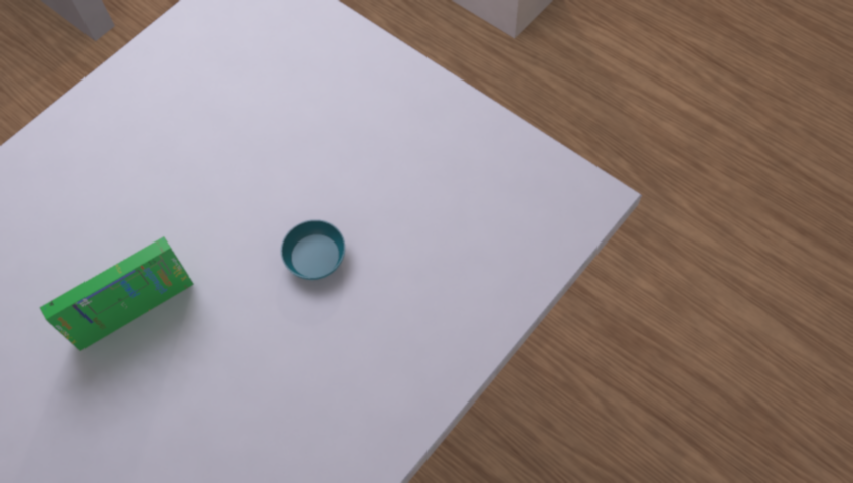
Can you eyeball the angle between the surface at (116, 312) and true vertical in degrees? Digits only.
0
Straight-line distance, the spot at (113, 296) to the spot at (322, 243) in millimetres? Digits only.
278
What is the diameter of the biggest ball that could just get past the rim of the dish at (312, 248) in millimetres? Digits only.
84
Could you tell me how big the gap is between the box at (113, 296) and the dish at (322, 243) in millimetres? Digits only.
122
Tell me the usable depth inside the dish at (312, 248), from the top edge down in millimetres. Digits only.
22
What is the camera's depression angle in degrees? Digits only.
62
